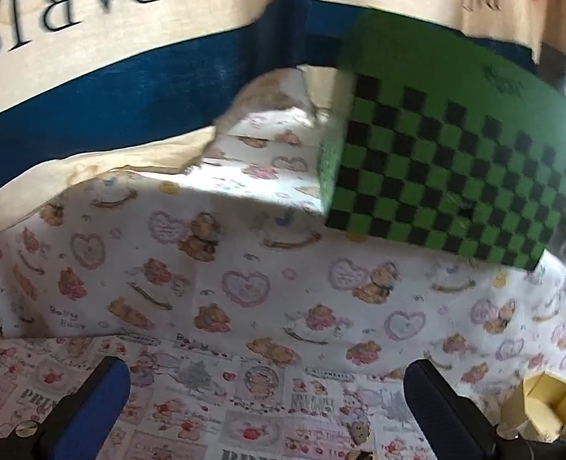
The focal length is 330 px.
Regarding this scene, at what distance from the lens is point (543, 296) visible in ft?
0.746

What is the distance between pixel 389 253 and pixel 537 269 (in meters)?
0.146

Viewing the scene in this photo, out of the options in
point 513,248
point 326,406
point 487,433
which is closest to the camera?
point 487,433

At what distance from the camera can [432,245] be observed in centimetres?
19.4

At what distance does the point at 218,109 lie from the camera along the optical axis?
21.3 cm

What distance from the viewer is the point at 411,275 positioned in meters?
0.227

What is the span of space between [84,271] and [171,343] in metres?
0.101

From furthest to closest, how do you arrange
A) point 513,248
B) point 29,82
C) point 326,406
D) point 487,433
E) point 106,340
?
point 106,340
point 326,406
point 513,248
point 29,82
point 487,433

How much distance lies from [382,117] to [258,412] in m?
0.213

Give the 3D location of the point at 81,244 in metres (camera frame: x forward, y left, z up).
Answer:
(0.227, 0.162, -0.008)

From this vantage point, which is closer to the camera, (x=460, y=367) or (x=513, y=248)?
(x=513, y=248)

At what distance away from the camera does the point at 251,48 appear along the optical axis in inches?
7.45

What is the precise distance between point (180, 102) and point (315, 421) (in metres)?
0.244

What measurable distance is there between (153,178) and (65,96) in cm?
8.9

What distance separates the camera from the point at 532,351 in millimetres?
253

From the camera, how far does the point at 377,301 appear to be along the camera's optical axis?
0.778 feet

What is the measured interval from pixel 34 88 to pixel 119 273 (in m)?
0.159

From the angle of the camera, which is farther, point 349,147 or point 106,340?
point 106,340

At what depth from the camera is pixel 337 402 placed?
23.2cm

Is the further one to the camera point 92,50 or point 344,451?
point 344,451

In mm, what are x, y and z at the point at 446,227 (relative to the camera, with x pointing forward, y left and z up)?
(188, -103, 4)

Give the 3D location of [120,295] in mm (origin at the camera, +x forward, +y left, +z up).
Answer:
(247, 137, -53)

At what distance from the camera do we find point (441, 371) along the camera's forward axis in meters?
0.266
